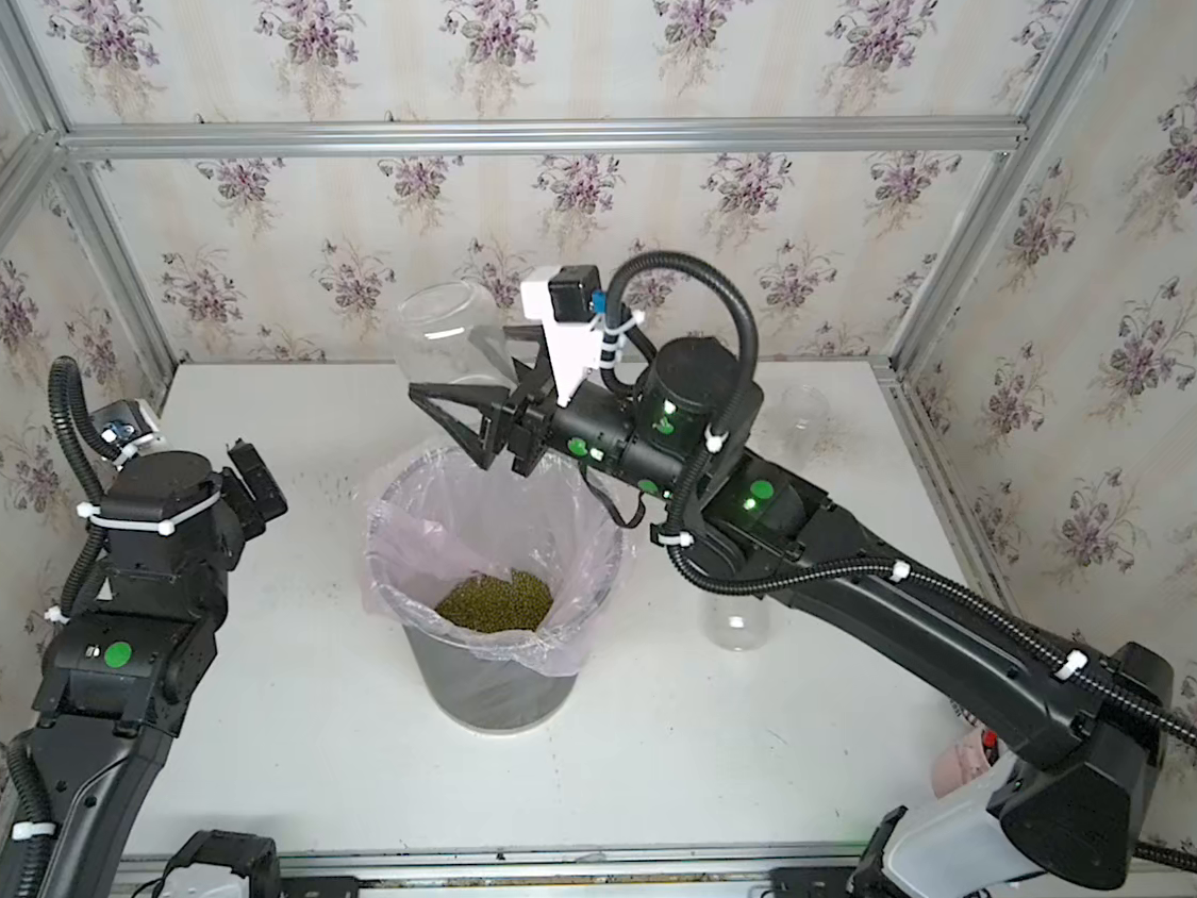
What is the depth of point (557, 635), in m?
0.650
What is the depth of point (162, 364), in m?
1.229
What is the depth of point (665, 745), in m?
0.859
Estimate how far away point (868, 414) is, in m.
1.198
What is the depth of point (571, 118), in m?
0.987
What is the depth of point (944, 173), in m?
1.043
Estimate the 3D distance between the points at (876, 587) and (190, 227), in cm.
98.8
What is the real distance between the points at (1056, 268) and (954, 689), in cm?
73.2
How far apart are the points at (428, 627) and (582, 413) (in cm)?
24.6
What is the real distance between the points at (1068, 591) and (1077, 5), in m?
0.675
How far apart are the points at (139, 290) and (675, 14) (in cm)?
81.9
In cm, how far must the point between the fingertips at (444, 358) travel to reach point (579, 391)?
11.3
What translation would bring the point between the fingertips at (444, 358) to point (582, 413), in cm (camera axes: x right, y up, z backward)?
10.2, -4.4, 4.9
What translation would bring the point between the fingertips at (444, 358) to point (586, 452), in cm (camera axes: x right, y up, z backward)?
10.6, -7.2, 4.4
